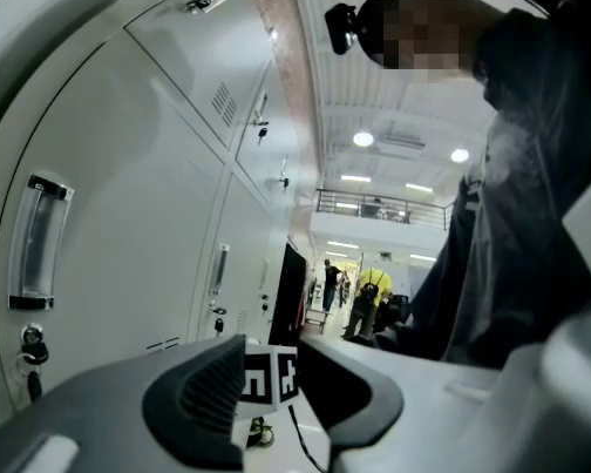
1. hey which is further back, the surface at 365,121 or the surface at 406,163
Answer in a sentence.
As for the surface at 365,121 and the surface at 406,163, the farther away is the surface at 406,163.
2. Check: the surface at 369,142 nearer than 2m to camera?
No
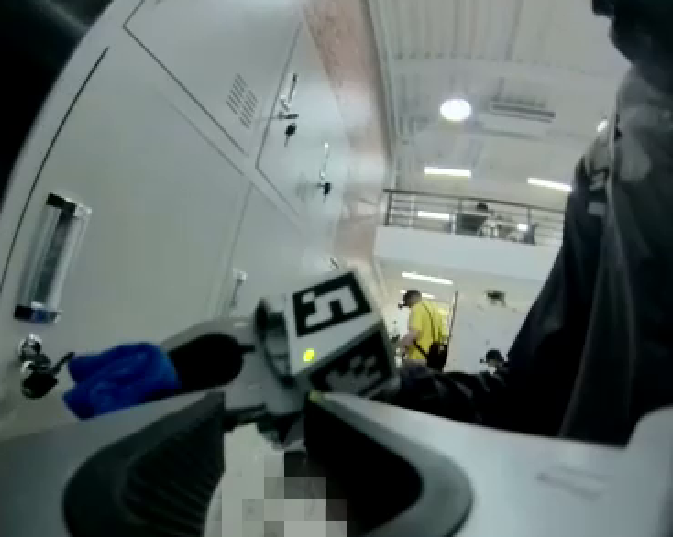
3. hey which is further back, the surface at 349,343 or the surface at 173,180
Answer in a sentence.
As for the surface at 349,343 and the surface at 173,180, the farther away is the surface at 173,180.
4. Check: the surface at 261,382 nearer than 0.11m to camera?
No
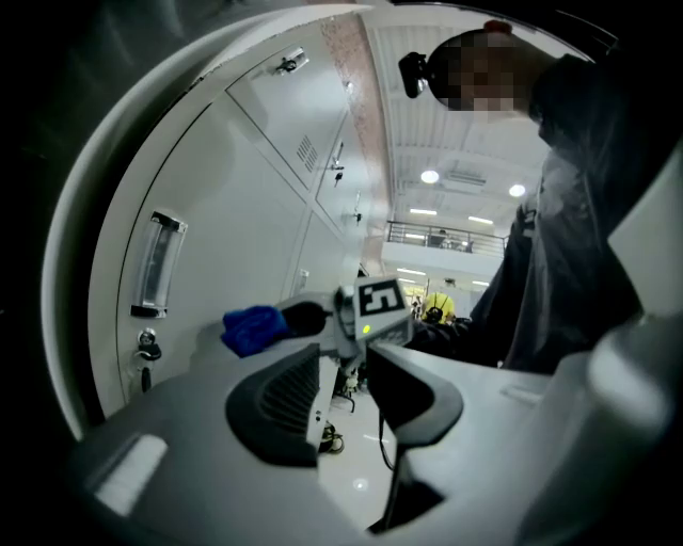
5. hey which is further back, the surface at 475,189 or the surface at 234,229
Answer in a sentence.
As for the surface at 475,189 and the surface at 234,229, the farther away is the surface at 475,189.
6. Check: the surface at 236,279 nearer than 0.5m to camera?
Yes
